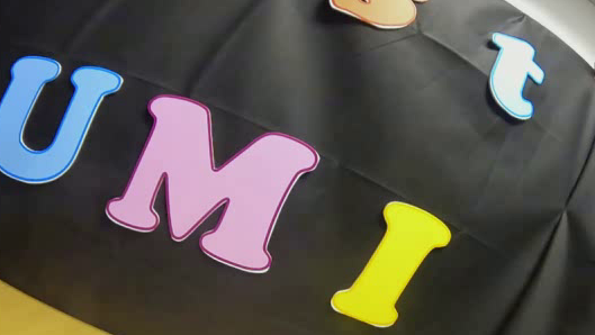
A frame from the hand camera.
Please report the distance between the lens and the point at (331,92).
66.0 centimetres
What distance separates the point at (173,116) from the camera?
61.5 centimetres
Tell me how far into the scene the point at (551,99) sits, measured from the camera.
73.6 centimetres
How far is the point at (291,88) from where the picture was taken?
64.9 centimetres
